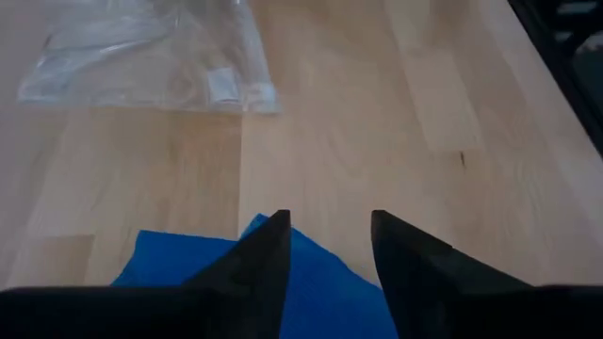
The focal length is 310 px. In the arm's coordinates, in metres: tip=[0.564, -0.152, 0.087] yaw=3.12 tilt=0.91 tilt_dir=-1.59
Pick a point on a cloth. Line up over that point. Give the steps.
Cloth: pixel (335, 306)
Going straight down, the gripper lands at: (322, 273)
Error right in the picture: about 0.007 m
Error up in the picture: about -0.017 m
Picture right, in the arm's axes = (cos(yaw), sin(yaw)) = (cos(3.12), sin(3.12)) = (-1.000, 0.022)
Picture up, in the arm's axes = (-sin(yaw), cos(yaw)) = (-0.022, -1.000)
Move = error right * picture right + error up * picture up = 0.007 * (-1.000, 0.022) + (-0.017) * (-0.022, -1.000) = (-0.007, 0.017) m
Goal = tip + move = (0.564, -0.152) + (-0.007, 0.017) = (0.557, -0.135) m
Distance to move = sqrt((-0.007)^2 + 0.017^2) = 0.018 m
Lined up before the move (within 0.02 m)? 0.018 < 0.02, so yes
